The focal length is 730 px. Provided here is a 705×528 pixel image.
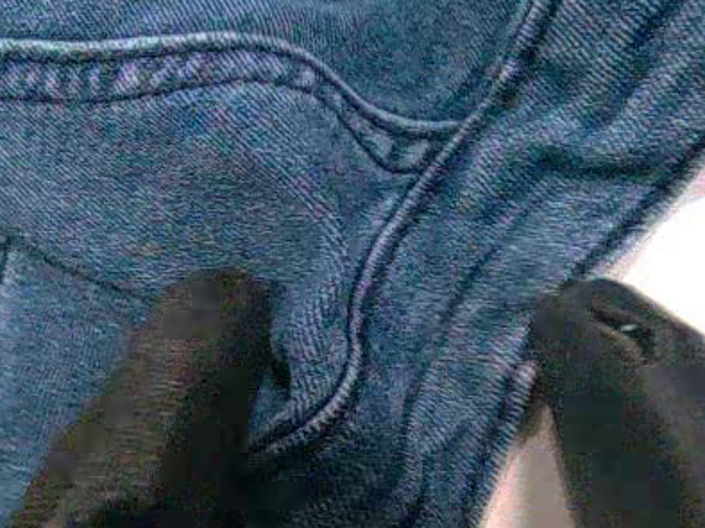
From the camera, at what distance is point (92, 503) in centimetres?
5.7

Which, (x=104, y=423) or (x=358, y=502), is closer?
(x=104, y=423)

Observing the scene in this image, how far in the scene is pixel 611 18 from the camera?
99 mm

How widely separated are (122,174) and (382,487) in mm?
55

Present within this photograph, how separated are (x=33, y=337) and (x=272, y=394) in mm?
44

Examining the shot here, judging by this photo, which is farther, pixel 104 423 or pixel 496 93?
pixel 496 93

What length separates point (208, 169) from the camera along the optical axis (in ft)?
0.33

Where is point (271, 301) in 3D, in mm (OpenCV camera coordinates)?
(-10, 5, 91)

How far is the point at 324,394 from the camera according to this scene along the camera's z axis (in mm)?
93

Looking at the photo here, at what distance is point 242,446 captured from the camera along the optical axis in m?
0.08

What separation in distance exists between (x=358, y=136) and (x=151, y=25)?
0.03 metres

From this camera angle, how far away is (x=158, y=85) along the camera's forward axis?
0.311 feet

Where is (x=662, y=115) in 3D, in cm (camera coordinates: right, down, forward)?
(4.0, -1.9, 9.4)

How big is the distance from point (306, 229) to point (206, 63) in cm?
2.6

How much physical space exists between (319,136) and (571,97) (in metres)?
0.04

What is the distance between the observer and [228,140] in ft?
0.32

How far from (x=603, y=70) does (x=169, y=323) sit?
0.224ft

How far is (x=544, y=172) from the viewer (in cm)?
10.6

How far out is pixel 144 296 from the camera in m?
0.11

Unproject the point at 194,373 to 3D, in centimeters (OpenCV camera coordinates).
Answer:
(-1.6, 1.1, 7.1)

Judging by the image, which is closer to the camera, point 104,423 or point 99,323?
point 104,423
